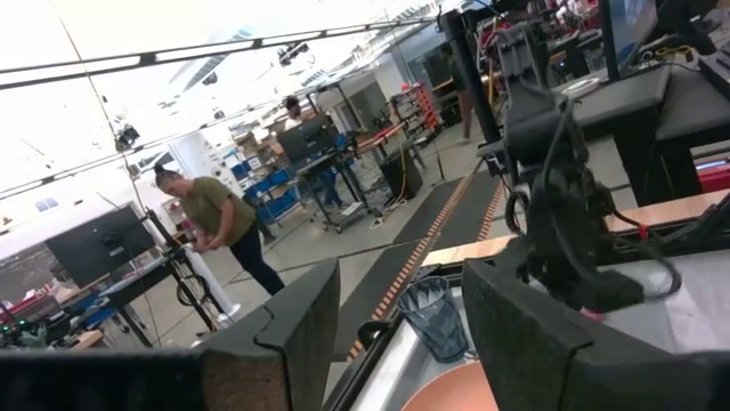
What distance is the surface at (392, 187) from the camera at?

4.85 m

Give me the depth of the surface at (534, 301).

0.08 m

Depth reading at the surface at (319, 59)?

5.71 m

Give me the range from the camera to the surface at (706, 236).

0.55 m

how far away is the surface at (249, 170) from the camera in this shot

5.76 m

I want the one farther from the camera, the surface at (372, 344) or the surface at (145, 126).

the surface at (145, 126)

